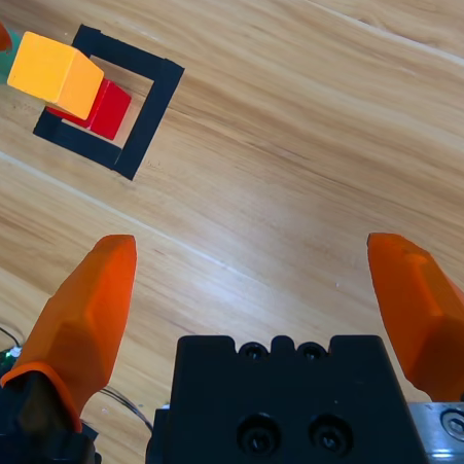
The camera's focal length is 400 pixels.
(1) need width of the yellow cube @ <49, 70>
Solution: 3.8 centimeters
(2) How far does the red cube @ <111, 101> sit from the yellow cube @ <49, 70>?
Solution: 5.6 centimeters
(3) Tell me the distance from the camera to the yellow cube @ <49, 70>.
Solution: 26.0 centimeters
